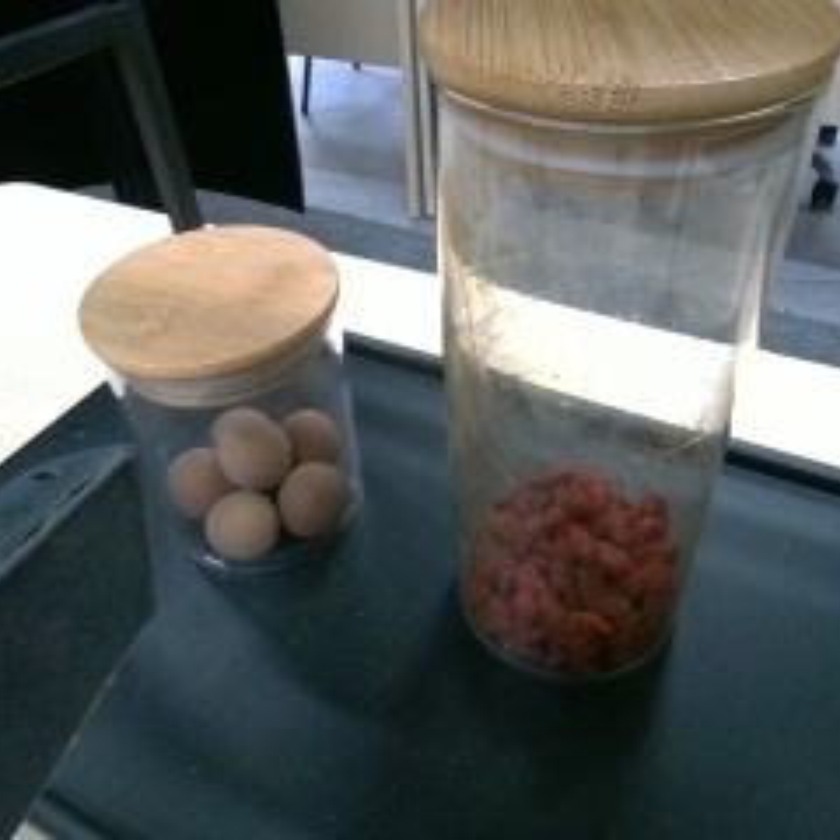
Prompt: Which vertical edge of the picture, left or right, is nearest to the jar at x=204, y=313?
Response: left

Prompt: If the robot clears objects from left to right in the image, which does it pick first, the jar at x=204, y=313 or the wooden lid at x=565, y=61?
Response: the jar

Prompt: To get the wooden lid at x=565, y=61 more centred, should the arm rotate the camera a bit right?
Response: yes

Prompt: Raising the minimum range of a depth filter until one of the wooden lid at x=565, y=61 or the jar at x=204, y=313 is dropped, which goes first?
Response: the wooden lid

